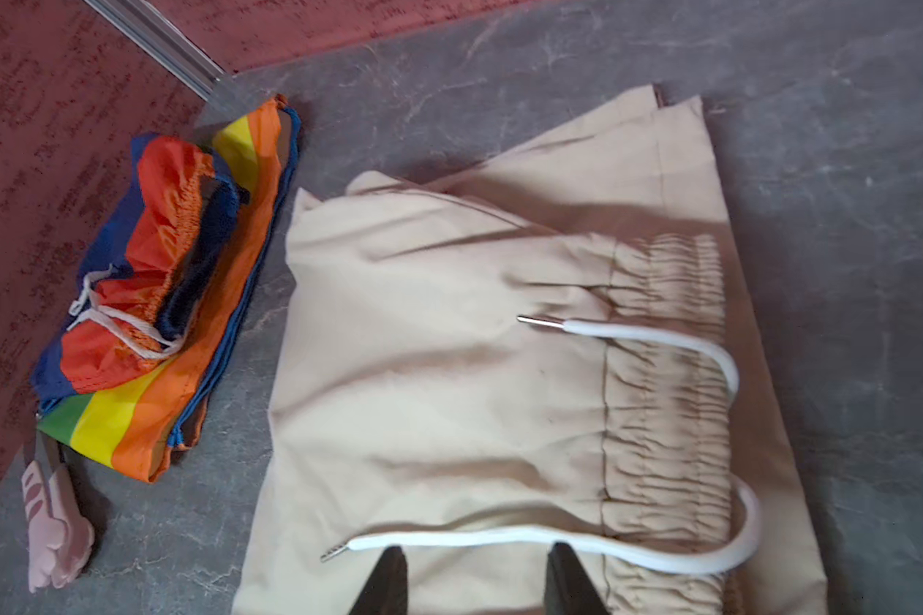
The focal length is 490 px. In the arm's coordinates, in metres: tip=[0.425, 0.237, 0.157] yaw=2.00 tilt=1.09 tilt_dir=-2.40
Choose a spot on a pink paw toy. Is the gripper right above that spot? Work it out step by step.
Pink paw toy: pixel (54, 533)
Where the gripper would land: (610, 586)
Error right in the image ≈ -0.418 m
Error up in the image ≈ 0.040 m
Image right, in the arm's axes = (cos(yaw), sin(yaw)) = (cos(2.00), sin(2.00)) = (-0.416, 0.909)
Image up, in the arm's axes = (-sin(yaw), cos(yaw)) = (-0.909, -0.416)
Move = error right * image right + error up * image up = -0.418 * (-0.416, 0.909) + 0.040 * (-0.909, -0.416) = (0.138, -0.397) m
New position = tip + move = (0.425, 0.237) + (0.138, -0.397) = (0.563, -0.160) m
Length of the move = sqrt(0.138^2 + (-0.397)^2) = 0.420 m
Lined up (within 0.02 m)? 0.420 >= 0.02, so no
